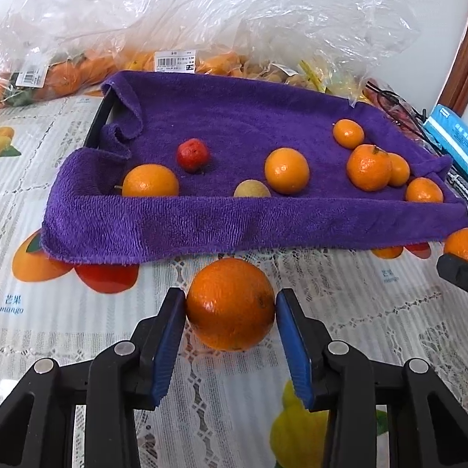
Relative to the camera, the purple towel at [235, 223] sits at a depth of 14.4 cm.
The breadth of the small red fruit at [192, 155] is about 2.4 cm.
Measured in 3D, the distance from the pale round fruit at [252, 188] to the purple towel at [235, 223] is 3.6 cm.
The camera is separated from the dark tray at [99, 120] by 18.5 cm.
